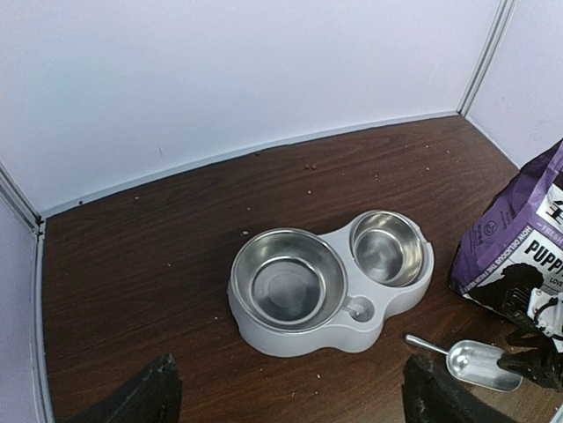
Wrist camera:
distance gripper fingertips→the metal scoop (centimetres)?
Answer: approx. 36 cm
